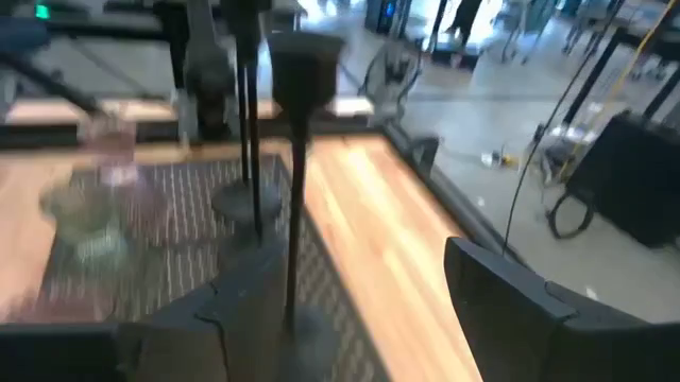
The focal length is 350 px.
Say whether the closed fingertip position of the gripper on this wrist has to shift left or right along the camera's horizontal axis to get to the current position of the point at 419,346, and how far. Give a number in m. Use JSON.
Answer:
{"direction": "right", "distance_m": 0.085}

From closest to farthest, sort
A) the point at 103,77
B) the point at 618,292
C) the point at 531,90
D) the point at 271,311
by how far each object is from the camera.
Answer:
the point at 271,311
the point at 618,292
the point at 103,77
the point at 531,90

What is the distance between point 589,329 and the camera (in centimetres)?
5.5

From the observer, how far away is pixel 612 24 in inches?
93.19

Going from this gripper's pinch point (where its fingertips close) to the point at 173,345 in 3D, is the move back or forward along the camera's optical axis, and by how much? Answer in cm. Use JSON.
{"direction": "back", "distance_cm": 6.7}

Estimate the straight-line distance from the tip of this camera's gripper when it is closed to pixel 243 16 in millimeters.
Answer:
139

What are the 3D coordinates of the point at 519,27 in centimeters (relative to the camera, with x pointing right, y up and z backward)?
(249.6, 228.3, -470.4)

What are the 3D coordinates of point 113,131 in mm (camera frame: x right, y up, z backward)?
(-171, 47, -261)

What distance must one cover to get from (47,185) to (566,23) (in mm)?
7025

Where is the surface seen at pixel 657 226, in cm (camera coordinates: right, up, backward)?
(177.4, -18.7, -189.7)

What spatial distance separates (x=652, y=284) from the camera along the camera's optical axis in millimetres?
1752

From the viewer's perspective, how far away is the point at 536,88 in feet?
12.912

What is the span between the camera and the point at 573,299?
0.216 ft

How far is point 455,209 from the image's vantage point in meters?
0.594

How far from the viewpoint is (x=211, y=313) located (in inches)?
2.37

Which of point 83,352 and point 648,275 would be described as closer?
point 83,352

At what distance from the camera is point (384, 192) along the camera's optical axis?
2.058ft

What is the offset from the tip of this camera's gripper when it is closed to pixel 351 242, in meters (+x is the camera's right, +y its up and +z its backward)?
(0.010, -0.056, -0.408)

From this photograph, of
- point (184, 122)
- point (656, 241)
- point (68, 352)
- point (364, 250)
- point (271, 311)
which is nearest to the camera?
point (68, 352)

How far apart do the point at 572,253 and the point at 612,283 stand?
0.220 metres

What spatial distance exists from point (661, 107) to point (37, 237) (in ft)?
10.857

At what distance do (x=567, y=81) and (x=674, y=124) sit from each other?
269.3 cm

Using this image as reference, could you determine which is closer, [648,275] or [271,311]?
[271,311]

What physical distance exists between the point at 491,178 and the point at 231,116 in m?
2.072

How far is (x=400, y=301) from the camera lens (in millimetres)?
448

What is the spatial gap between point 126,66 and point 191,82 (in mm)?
2878
